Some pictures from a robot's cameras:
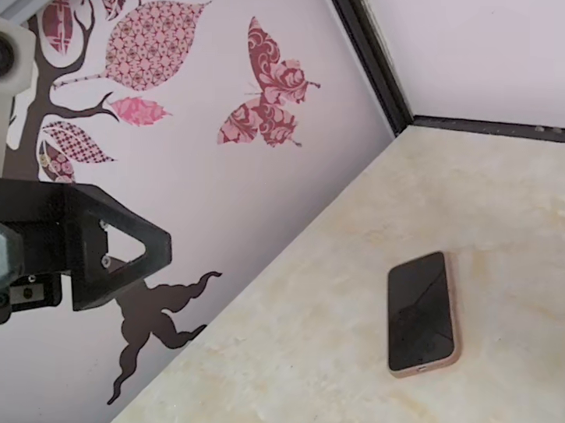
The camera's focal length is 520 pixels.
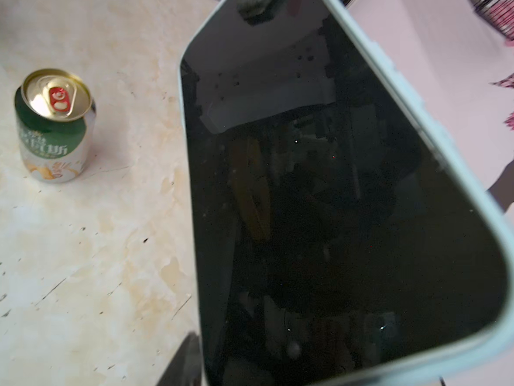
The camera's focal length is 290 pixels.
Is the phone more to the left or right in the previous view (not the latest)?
right
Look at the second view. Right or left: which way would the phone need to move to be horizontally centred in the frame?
left
